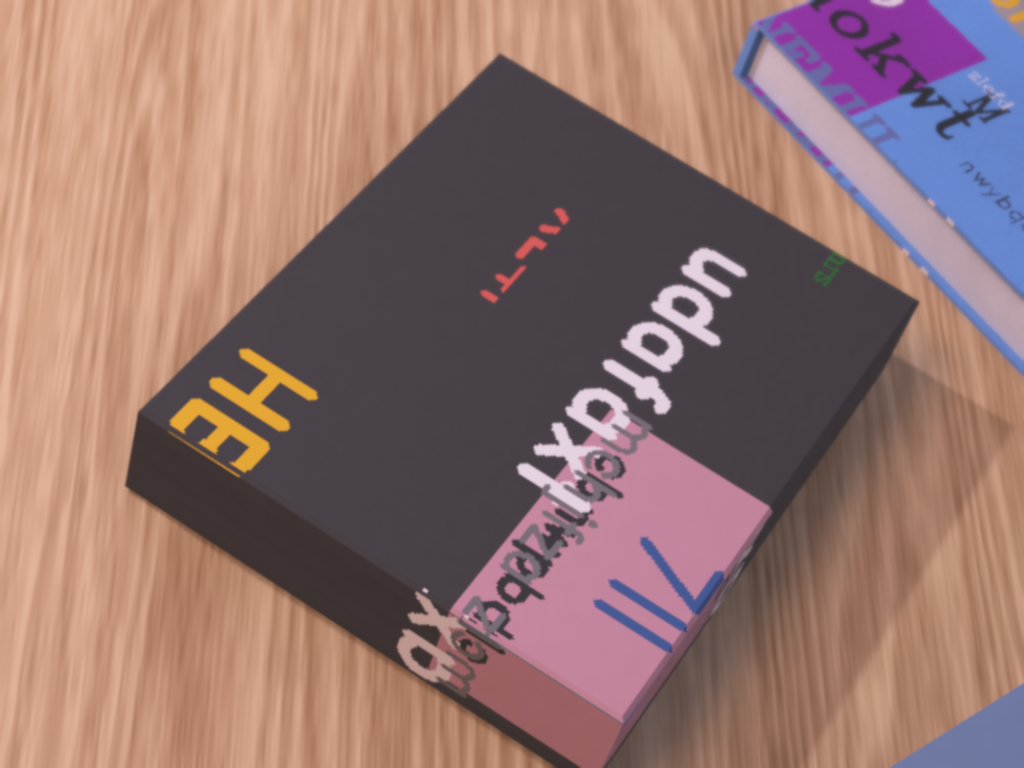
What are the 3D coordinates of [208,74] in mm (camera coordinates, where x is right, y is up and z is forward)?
(-59, 60, 476)

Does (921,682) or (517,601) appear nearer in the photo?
(517,601)

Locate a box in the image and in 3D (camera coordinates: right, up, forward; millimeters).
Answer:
(523, 410), at (2, -4, 411)

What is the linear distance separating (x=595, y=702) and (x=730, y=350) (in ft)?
0.26

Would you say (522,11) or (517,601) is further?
(522,11)

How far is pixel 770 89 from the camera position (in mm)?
505

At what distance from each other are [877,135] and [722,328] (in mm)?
73

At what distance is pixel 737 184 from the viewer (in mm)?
490

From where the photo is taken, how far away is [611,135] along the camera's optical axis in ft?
1.50

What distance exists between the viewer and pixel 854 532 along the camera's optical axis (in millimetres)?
440

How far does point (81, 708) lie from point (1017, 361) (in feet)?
0.65

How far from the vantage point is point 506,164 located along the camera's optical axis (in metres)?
0.45

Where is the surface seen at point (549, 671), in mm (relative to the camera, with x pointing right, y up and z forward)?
(6, -44, 380)

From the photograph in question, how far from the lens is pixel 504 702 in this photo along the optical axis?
39.0 centimetres

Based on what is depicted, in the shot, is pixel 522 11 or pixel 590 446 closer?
pixel 590 446

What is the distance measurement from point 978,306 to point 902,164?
1.24 inches

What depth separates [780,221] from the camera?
454 mm

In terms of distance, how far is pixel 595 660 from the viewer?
0.38 meters
